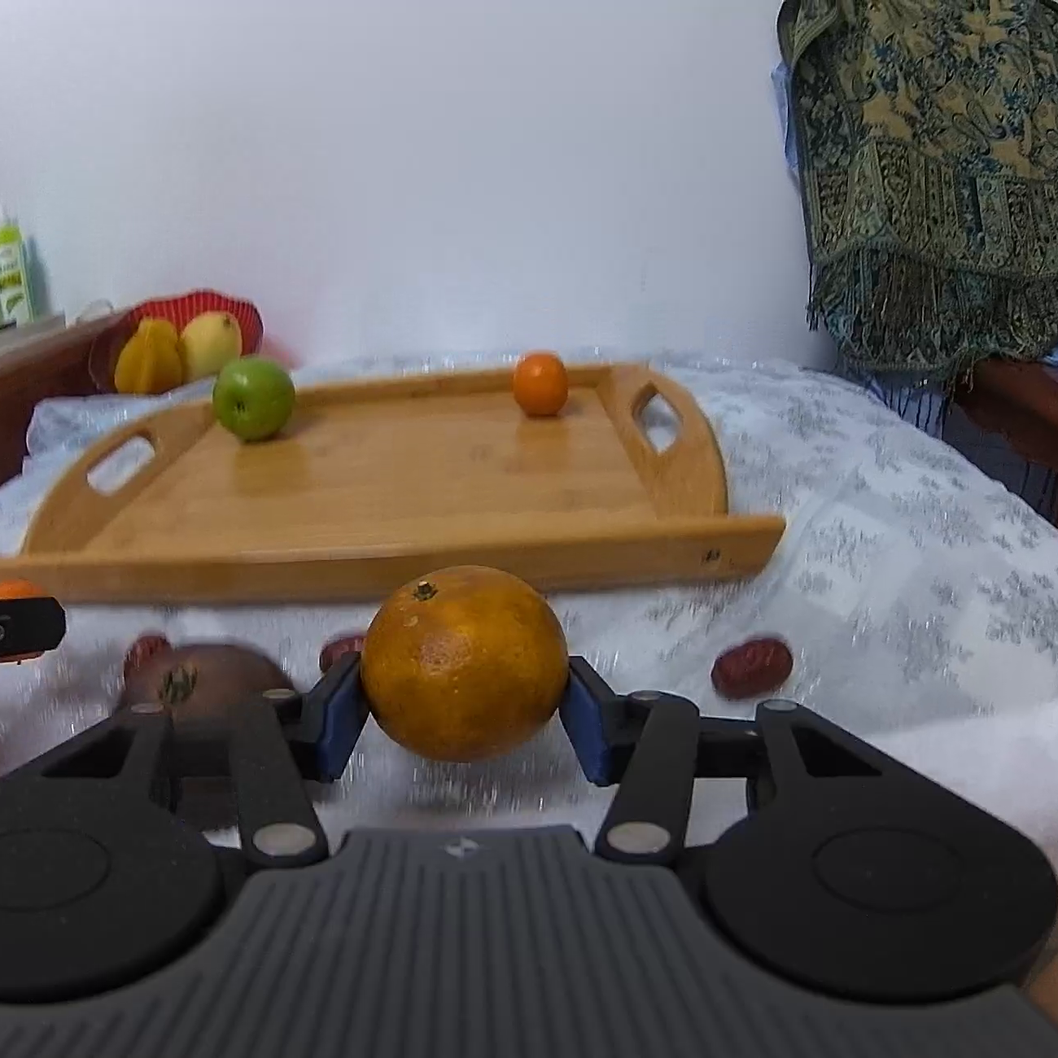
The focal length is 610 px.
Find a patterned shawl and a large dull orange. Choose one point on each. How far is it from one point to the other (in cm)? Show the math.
Patterned shawl: pixel (916, 266), depth ≈ 50.7 cm
Large dull orange: pixel (464, 655), depth ≈ 11.6 cm
Difference across the image ≈ 60.8 cm
Depth difference = 50.7 - 11.6 = 39.1 cm
Straight-line distance = √(difference across the image² + depth difference²) = √(60.8² + 39.1²) = 72.3 cm
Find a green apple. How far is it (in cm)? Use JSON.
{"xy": [251, 391], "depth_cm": 37.7}
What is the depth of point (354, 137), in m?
0.644
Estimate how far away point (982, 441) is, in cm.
50.0
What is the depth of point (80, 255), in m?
0.728
